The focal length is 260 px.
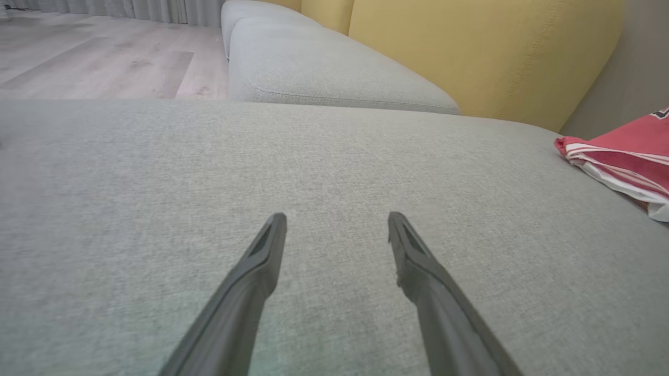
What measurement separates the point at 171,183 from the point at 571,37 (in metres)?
0.810

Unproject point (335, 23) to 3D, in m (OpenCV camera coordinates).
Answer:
(0.005, -0.965, 1.543)

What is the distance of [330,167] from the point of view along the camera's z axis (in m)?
0.205

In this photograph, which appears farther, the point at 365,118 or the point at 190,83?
the point at 190,83

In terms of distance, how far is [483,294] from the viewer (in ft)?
0.448

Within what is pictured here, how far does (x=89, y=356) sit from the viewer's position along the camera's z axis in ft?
0.281

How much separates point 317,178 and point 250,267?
0.119 m

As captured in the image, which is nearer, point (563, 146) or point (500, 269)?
point (500, 269)

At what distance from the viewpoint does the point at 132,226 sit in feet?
0.429

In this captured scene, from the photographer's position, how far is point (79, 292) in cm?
10.1

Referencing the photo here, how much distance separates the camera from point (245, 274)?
74 millimetres

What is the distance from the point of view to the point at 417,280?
77 mm

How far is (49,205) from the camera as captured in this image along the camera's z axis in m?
0.133

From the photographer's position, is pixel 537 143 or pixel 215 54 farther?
pixel 215 54

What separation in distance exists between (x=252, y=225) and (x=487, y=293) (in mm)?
135

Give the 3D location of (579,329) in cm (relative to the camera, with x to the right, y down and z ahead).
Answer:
(13.5, 7.8, 13.1)

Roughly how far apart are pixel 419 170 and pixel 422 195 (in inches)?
1.44
